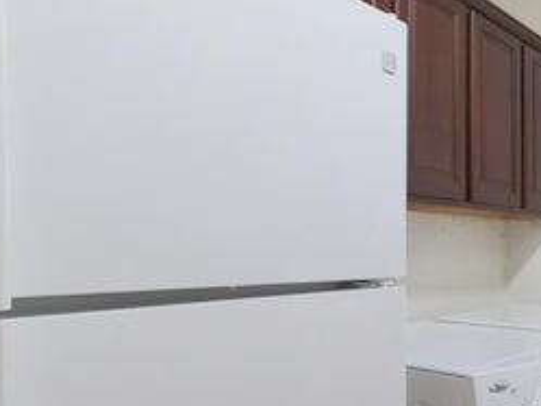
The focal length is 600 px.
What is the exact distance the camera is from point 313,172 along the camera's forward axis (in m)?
0.92

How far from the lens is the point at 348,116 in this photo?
973 millimetres

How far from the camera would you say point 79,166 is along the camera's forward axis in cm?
70

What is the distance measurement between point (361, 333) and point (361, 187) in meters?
0.24

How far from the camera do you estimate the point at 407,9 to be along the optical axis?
6.38 feet

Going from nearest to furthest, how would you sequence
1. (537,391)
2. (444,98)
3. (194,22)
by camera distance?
(194,22) < (537,391) < (444,98)

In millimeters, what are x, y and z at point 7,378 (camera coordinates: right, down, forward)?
(-242, 173, 641)

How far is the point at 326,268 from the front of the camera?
930 mm

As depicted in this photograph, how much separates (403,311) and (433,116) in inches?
45.2

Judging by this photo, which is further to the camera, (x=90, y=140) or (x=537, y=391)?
(x=537, y=391)

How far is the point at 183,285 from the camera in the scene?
769mm

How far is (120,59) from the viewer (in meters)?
0.74

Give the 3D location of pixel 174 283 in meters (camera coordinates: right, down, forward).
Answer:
(-0.11, 0.10, 0.76)

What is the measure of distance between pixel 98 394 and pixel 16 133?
28cm

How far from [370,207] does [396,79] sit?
24 centimetres

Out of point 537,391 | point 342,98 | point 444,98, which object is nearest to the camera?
point 342,98

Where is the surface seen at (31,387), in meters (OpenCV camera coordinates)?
(-0.23, 0.19, 0.65)

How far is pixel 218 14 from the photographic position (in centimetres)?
83

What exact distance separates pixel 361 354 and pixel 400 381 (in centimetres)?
12

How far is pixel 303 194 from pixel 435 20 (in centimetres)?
140

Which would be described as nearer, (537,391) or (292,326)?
(292,326)

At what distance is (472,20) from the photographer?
2190 millimetres

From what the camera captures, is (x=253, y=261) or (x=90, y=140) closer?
(x=90, y=140)
